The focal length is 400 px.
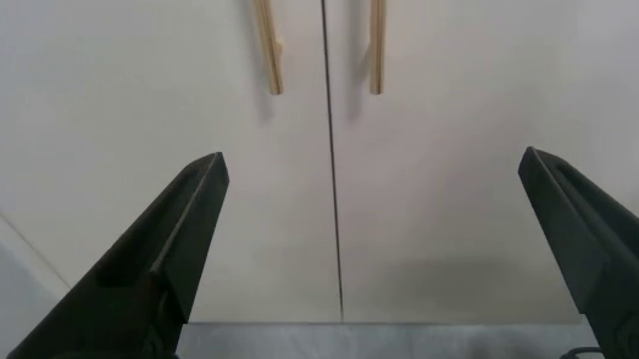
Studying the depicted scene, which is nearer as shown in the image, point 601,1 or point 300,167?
point 601,1

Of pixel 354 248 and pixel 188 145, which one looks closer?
pixel 188 145

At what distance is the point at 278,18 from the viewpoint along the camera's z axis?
299 mm

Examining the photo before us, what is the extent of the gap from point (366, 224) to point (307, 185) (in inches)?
3.74

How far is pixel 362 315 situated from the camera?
0.646 m

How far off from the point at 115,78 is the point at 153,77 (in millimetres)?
32

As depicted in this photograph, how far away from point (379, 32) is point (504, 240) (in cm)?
33.5

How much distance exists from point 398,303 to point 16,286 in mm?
542

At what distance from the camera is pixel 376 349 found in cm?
76.0

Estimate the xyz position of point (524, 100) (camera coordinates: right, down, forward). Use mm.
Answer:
(183, -71, 340)

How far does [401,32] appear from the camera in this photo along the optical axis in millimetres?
301

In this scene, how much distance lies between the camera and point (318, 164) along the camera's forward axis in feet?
1.327

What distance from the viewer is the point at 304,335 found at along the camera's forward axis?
79.1cm

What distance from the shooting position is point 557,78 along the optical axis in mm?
323

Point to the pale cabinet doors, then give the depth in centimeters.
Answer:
(471, 201), 43.6 centimeters

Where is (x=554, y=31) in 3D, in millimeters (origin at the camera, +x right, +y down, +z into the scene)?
(182, -116, 294)

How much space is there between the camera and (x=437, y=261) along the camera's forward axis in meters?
0.526
